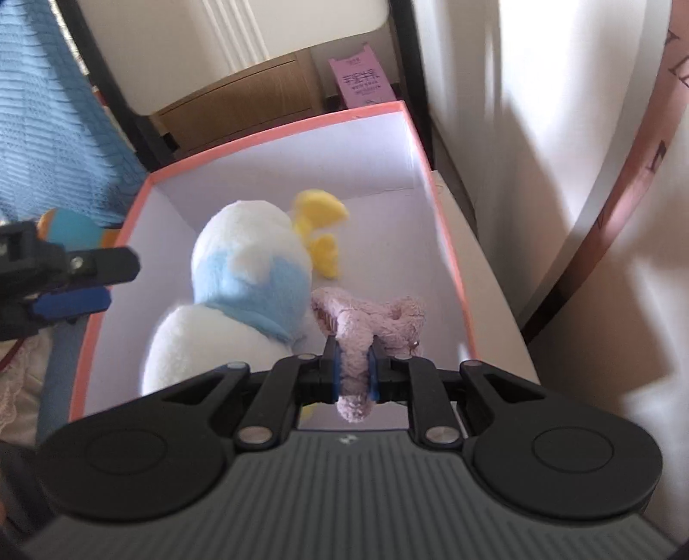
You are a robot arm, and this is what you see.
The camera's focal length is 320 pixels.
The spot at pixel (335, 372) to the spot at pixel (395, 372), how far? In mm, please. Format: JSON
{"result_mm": 19}
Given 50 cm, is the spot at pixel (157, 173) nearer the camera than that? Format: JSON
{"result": true}
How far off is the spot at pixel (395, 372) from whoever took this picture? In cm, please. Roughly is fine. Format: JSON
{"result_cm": 10}
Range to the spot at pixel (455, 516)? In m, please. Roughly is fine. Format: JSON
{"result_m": 0.04}
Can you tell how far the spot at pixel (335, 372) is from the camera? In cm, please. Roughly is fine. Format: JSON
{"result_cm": 10}
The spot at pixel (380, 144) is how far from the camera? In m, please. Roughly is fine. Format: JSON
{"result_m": 0.28}
